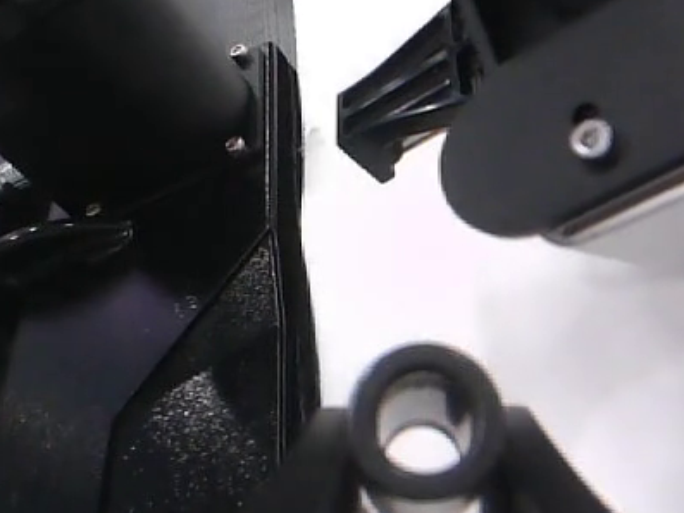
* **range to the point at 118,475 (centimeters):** 28.8
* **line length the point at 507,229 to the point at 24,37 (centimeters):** 25.2
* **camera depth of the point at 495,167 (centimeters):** 11.6
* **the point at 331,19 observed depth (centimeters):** 41.7
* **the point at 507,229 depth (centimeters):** 11.2
